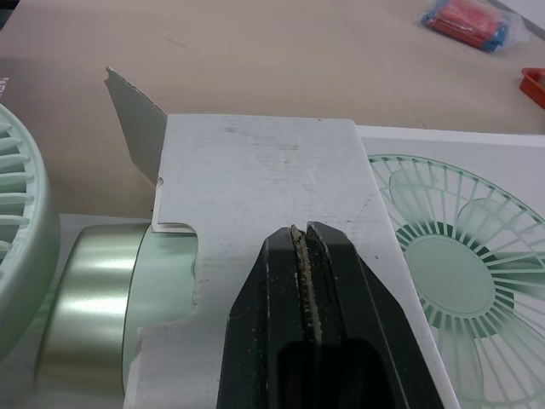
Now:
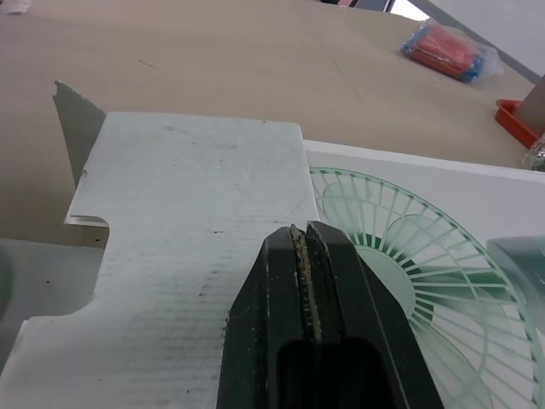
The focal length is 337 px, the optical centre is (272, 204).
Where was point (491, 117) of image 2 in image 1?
[516, 86]
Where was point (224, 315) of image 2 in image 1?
hidden
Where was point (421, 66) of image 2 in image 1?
[443, 37]
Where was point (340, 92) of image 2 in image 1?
[366, 67]
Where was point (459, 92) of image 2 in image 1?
[483, 62]
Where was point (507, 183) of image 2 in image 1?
out of view
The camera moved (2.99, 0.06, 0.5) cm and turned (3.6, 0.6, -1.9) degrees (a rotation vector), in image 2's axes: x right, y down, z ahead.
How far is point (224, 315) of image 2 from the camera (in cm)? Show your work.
Same point in image 1: hidden, so can't triangulate
Depth by eye: about 8.8 cm
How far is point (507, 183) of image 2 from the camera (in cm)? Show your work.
Same point in image 1: out of view, so can't triangulate
Depth by eye: about 16.4 cm
